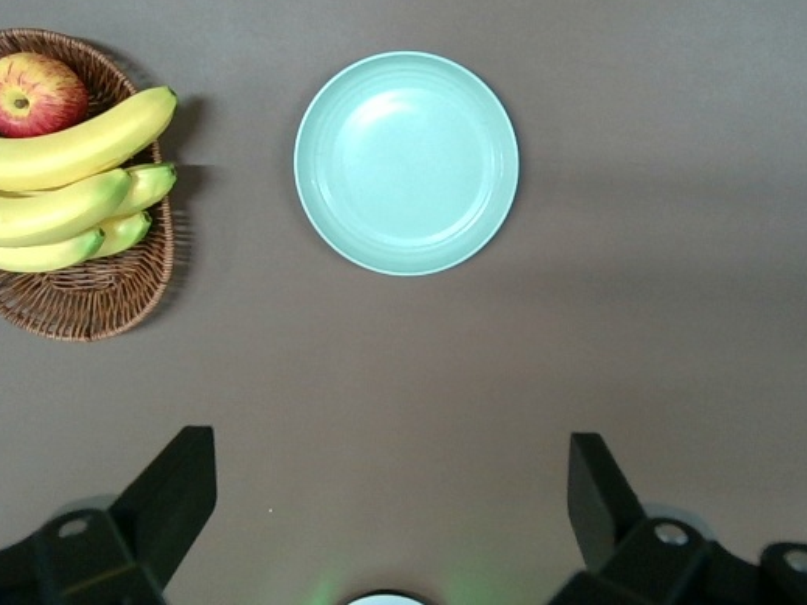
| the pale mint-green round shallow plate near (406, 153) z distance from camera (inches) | 22 |
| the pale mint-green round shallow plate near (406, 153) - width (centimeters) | 20 |
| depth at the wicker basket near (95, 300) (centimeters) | 58 |
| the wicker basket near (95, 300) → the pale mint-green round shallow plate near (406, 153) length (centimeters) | 33 |
